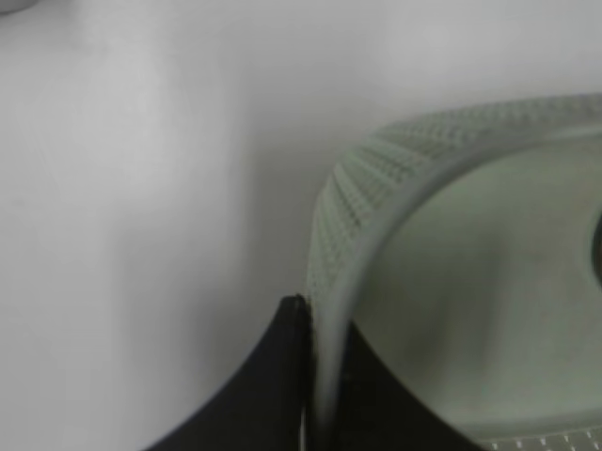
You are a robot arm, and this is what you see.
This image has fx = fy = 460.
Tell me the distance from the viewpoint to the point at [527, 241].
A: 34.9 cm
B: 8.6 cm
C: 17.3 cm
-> C
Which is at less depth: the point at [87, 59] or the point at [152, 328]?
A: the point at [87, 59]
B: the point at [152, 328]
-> A
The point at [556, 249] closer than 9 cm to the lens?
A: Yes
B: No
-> B
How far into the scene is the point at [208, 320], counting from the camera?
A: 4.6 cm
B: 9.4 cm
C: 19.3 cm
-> C
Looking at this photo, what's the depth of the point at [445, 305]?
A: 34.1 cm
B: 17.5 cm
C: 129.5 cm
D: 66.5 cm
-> B
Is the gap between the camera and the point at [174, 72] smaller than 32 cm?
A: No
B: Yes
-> B
